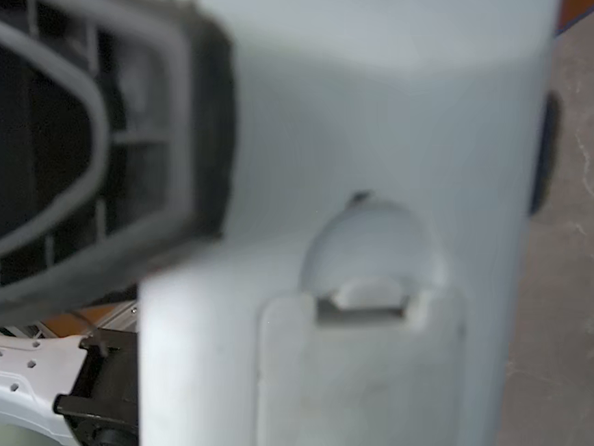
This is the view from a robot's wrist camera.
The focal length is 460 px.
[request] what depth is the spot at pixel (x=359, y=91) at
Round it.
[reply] 2 inches.
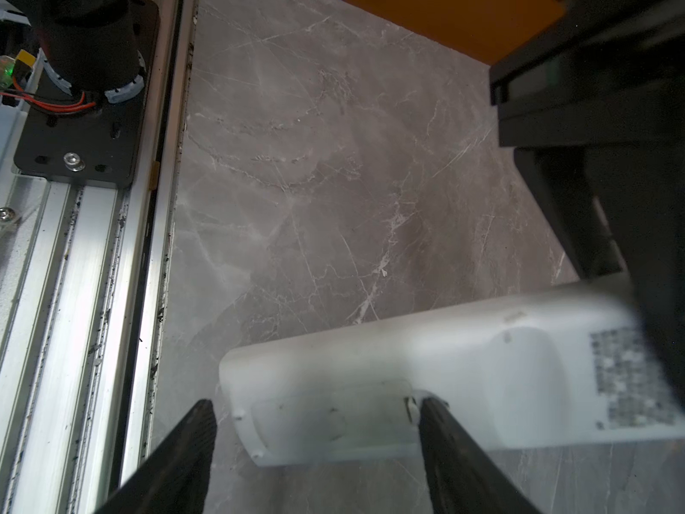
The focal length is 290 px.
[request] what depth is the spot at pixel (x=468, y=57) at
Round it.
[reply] 21 inches.
